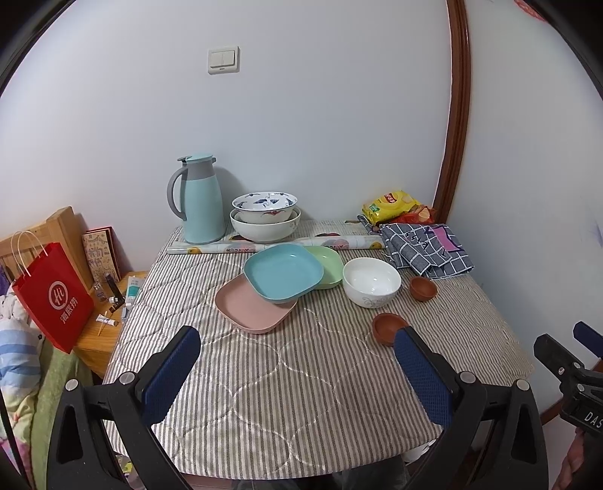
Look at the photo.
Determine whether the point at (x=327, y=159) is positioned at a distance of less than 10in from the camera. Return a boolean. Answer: false
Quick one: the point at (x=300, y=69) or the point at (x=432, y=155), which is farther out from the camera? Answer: the point at (x=432, y=155)
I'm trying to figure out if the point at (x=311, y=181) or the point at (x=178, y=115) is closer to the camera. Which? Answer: the point at (x=178, y=115)
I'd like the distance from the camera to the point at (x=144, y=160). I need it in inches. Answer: approx. 21.8in
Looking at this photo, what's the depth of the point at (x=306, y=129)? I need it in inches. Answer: approx. 23.7in
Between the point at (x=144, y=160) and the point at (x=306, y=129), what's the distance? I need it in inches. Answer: approx. 20.1in
